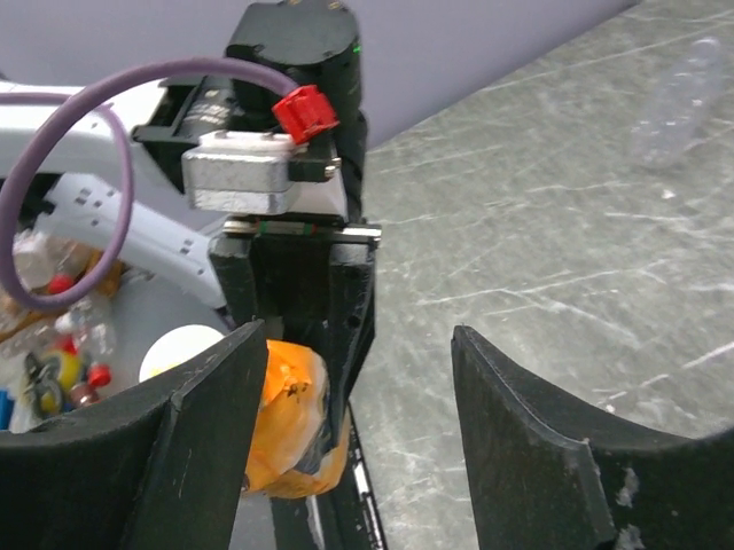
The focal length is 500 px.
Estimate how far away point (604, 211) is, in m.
0.585
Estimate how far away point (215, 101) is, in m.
0.324
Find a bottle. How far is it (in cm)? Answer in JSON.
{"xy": [686, 92], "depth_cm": 61.1}
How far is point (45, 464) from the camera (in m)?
0.053
